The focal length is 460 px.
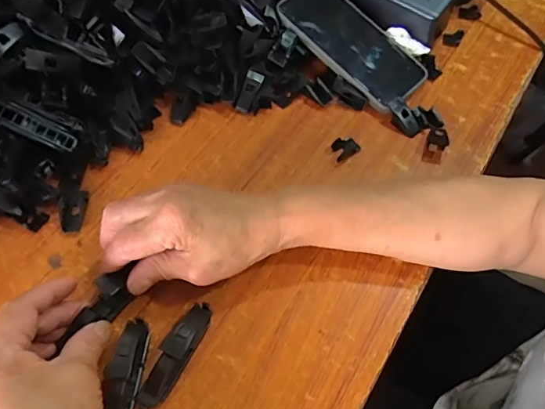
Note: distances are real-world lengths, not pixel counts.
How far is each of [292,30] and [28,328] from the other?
36.0 centimetres

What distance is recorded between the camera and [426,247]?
1.150 feet

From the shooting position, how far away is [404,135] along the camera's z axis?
45.5 centimetres

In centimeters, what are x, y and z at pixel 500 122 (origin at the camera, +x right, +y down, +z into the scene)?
(24.1, -8.6, 46.8)

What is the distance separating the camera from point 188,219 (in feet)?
1.039

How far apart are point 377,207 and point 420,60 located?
234mm

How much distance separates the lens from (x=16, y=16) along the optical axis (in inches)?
16.15

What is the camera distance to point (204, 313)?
0.354 meters

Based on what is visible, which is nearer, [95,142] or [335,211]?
[335,211]

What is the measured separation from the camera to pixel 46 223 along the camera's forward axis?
40.9 cm

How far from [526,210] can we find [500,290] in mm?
169

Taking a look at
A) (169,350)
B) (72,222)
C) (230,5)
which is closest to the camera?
(169,350)

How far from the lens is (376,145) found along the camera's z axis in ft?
1.466

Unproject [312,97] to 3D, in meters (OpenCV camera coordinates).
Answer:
(0.042, -0.110, 0.475)

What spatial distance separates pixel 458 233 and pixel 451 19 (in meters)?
0.322

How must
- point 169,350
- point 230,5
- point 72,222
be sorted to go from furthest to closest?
1. point 230,5
2. point 72,222
3. point 169,350

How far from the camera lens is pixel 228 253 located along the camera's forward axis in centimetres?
33.0

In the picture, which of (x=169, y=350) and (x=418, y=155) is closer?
(x=169, y=350)

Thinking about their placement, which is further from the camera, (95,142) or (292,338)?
(95,142)

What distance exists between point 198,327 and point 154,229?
3.25 inches

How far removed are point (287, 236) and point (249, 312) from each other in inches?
2.77

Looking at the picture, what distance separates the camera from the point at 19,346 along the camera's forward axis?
287 mm

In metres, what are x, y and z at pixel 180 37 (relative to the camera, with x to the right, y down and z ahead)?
(-0.089, -0.165, 0.469)
